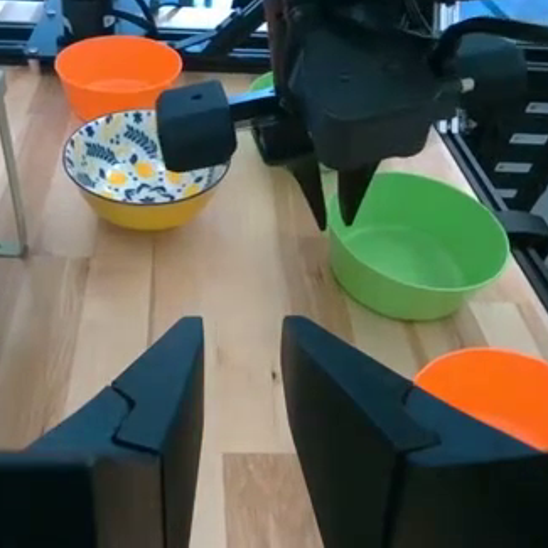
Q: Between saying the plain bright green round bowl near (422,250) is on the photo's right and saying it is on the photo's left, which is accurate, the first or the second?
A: the first
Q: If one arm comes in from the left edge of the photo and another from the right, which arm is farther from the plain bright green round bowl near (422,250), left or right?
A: left
